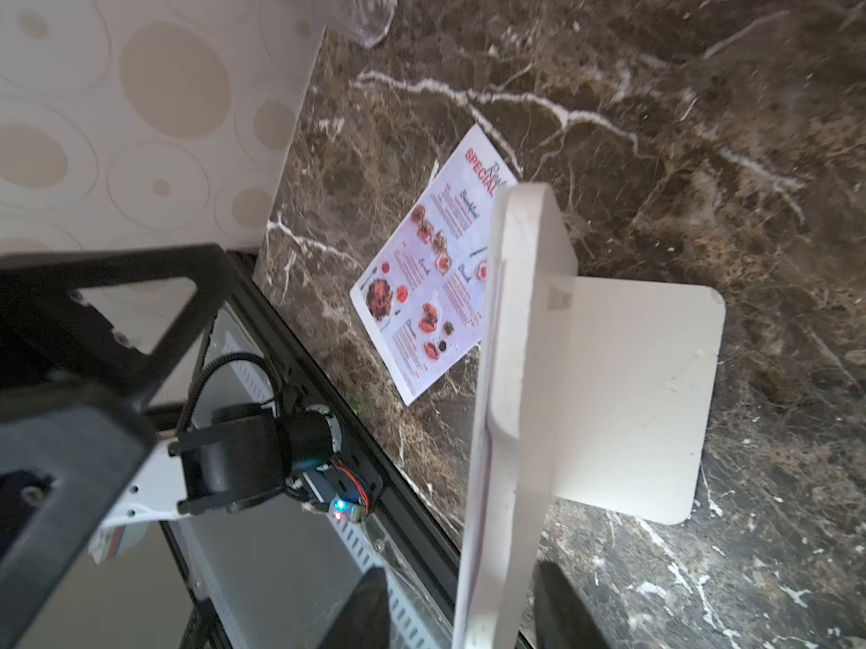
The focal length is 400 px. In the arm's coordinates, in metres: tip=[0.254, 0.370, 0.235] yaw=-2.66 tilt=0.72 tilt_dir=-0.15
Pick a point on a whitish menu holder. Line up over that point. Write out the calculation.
Whitish menu holder: pixel (600, 352)
Where the gripper would land: (500, 553)
Error right in the picture ≈ -0.032 m (as if seen from straight overhead; perspective puts the point's pixel right of the landing spot)
Error up in the picture ≈ 0.043 m
Picture right, in the arm's axes = (cos(yaw), sin(yaw)) = (cos(-2.66), sin(-2.66)) = (-0.886, -0.463)
Picture up, in the arm's axes = (-sin(yaw), cos(yaw)) = (0.463, -0.886)
Move = error right × picture right + error up × picture up = -0.032 × (-0.886, -0.463) + 0.043 × (0.463, -0.886) = (0.048, -0.023) m
Goal = tip + move = (0.254, 0.370) + (0.048, -0.023) = (0.302, 0.347) m
Length of the move = √(0.048² + (-0.023)²) = 0.053 m
Lined up before the move (within 0.02 m)? 0.053 ≥ 0.02, so no
